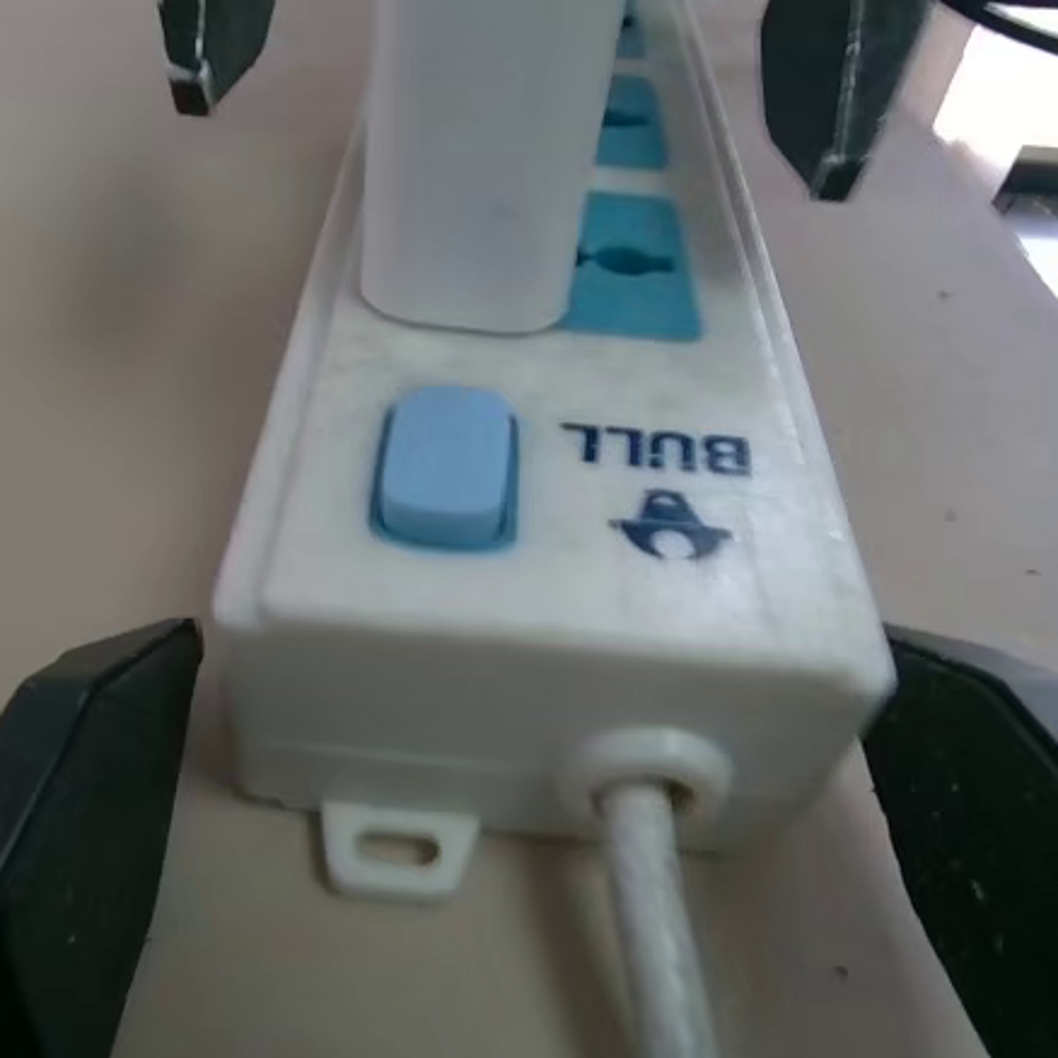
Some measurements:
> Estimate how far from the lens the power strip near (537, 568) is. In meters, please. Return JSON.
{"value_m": 0.08}
